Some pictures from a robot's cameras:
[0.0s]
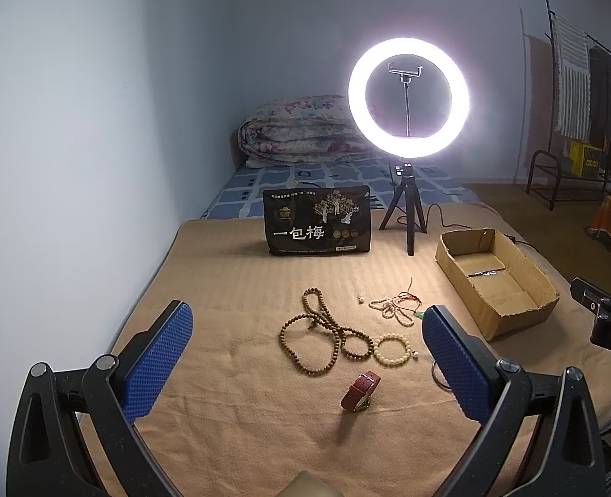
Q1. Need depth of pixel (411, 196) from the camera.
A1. around 59.2 cm

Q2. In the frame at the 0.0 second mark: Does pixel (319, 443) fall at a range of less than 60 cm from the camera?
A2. yes

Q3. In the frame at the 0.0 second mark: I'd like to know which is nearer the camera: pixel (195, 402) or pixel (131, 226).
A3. pixel (195, 402)

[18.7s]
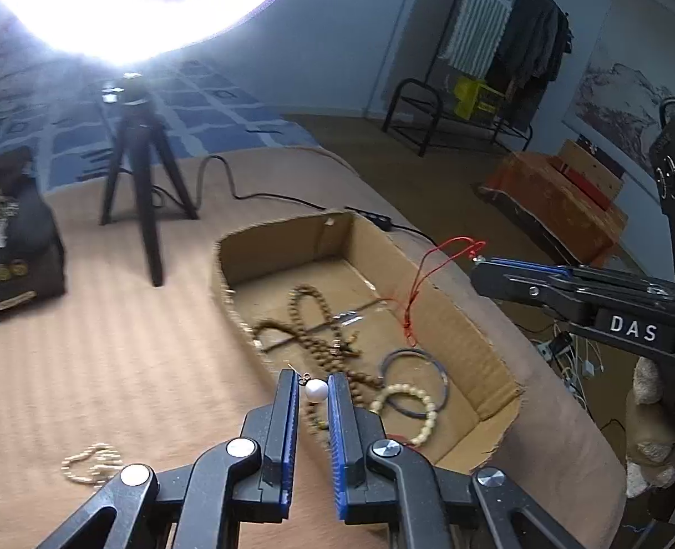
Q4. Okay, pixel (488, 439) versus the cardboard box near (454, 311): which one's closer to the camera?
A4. pixel (488, 439)

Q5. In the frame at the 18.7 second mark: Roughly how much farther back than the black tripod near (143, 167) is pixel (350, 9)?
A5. around 116.9 cm

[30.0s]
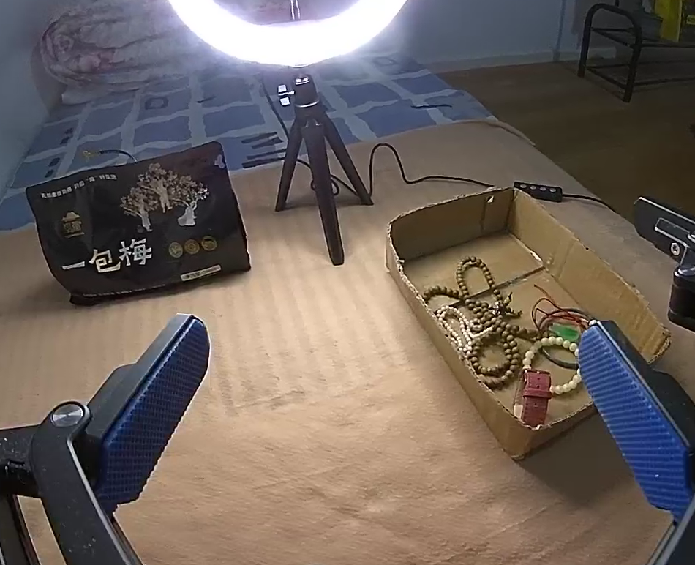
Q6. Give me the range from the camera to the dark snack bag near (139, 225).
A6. around 44.9 cm

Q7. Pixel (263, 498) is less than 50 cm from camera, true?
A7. yes

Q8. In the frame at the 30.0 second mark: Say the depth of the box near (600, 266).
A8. around 38.7 cm

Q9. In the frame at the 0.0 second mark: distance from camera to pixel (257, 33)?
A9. around 126.0 cm

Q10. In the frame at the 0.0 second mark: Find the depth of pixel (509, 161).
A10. around 175.1 cm

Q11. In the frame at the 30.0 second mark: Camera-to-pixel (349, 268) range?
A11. around 50.5 cm

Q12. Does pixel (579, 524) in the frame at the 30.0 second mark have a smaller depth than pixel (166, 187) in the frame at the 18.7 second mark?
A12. yes

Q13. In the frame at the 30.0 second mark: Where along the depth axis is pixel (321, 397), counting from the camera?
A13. around 38.8 cm

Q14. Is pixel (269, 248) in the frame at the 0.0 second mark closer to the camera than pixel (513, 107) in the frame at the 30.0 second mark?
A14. yes

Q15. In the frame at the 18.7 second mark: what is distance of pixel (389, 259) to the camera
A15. around 34.8 cm

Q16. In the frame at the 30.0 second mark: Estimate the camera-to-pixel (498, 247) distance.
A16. around 49.3 cm

